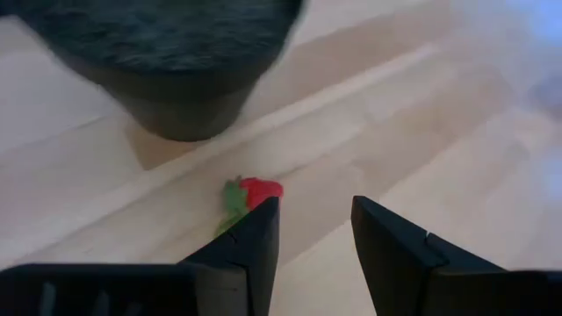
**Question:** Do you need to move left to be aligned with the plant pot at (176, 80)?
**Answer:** yep

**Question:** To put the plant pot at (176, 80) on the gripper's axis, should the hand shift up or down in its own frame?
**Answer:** up

